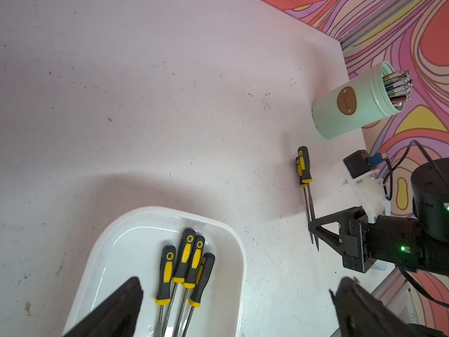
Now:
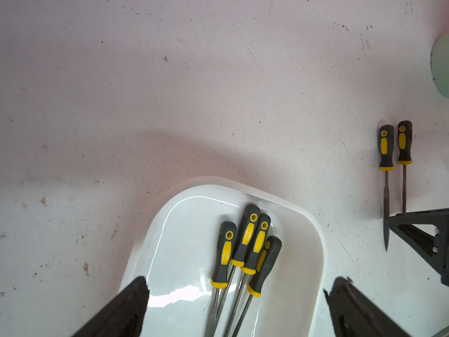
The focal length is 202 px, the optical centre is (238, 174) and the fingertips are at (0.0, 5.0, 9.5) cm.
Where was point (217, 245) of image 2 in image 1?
[159, 267]
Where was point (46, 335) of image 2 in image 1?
out of view
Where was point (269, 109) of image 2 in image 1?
[199, 153]
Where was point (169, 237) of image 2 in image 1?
[114, 265]
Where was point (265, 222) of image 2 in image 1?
[200, 241]
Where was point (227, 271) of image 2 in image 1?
[170, 288]
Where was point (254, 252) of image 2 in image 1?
[192, 268]
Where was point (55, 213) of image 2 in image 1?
out of view
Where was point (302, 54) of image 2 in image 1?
[220, 113]
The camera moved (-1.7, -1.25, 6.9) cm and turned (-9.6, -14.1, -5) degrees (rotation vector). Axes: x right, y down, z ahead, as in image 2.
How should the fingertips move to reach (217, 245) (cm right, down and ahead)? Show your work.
In image 1: (159, 267)
Lens distortion: small, but non-square pixels can throw off triangulation
Depth ≈ 21.1 cm
Right of the camera ≈ -2.2 cm
Down from the camera ≈ 6.9 cm
Offset = (right, down, depth) - fingertips = (-2.2, 6.9, 21.1) - (0.0, 5.0, 9.5) = (-2.2, 1.9, 11.6) cm
Between the fingers? no
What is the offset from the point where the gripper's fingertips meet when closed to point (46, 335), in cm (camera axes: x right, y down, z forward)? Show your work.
In image 1: out of view, so can't triangulate
Depth ≈ 16.6 cm
Right of the camera ≈ -15.9 cm
Down from the camera ≈ 12.5 cm
Offset = (right, down, depth) - fingertips = (-15.9, 12.5, 16.6) - (0.0, 5.0, 9.5) = (-15.9, 7.5, 7.1) cm
Between the fingers? no
